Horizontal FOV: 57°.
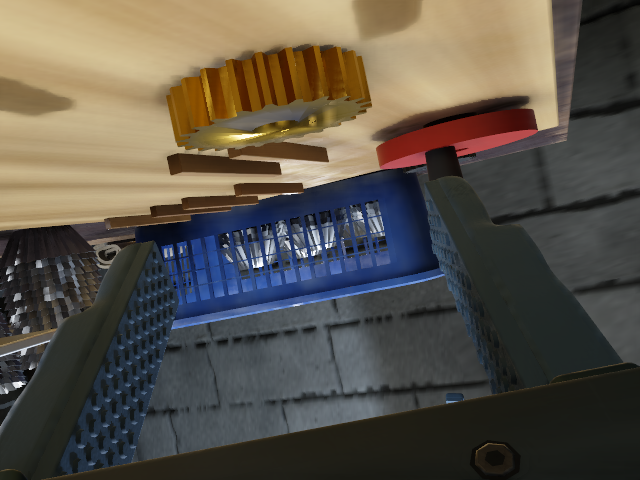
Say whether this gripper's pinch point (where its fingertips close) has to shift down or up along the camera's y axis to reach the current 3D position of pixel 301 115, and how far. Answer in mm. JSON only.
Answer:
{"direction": "up", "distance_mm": 33}

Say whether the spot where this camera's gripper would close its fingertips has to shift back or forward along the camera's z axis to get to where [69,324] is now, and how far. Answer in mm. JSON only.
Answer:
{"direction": "back", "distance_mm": 31}

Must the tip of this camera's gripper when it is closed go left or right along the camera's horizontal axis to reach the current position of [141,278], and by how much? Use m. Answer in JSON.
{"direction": "left", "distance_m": 0.035}

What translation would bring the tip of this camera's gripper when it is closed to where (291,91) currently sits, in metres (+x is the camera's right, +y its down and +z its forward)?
(0.000, -0.035, -0.019)

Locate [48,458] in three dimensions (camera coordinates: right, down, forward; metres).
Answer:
(-0.042, 0.034, 0.090)

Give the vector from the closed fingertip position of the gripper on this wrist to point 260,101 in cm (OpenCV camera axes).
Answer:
(-0.7, -3.3, -1.8)

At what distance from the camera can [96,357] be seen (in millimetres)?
110

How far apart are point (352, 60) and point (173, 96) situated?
0.045m

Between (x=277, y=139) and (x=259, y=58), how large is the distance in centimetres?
4.8

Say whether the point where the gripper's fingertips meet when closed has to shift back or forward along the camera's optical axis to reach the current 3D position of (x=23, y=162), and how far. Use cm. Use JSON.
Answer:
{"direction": "forward", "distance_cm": 3.9}

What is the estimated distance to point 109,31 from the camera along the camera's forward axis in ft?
0.340

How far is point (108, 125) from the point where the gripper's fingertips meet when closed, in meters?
0.066

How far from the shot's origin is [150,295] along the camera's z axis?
13.7 centimetres

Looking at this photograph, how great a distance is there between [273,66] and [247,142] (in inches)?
1.61

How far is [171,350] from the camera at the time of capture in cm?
185.4

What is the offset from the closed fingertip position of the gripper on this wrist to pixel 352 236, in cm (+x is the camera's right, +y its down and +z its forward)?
(4.1, -0.5, 46.4)

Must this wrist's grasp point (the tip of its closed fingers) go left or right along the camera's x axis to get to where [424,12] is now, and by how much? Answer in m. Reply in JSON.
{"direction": "right", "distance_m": 0.029}

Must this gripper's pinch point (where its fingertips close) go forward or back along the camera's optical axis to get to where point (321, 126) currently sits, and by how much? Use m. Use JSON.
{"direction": "forward", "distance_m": 0.020}

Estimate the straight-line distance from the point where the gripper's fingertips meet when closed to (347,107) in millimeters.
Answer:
38

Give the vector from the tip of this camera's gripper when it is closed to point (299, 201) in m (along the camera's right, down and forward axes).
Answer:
(-0.016, -0.043, 0.477)
